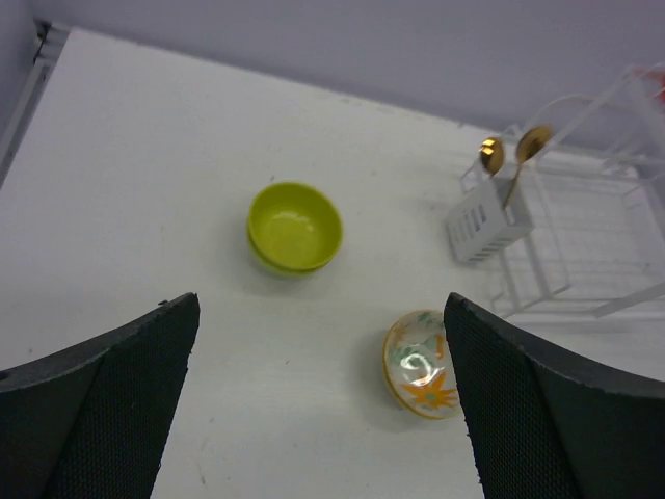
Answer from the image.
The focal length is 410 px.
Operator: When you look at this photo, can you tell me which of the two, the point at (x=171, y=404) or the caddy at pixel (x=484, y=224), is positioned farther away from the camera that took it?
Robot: the caddy at pixel (x=484, y=224)
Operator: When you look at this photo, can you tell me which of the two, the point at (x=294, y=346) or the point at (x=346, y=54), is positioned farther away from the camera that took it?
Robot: the point at (x=346, y=54)
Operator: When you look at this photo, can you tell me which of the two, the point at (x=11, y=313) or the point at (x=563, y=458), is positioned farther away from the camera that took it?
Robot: the point at (x=11, y=313)
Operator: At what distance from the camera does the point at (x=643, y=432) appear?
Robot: 5.2 centimeters
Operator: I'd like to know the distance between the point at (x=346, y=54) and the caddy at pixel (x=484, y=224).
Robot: 35.4 centimeters
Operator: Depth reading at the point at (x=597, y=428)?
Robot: 6.1 centimeters
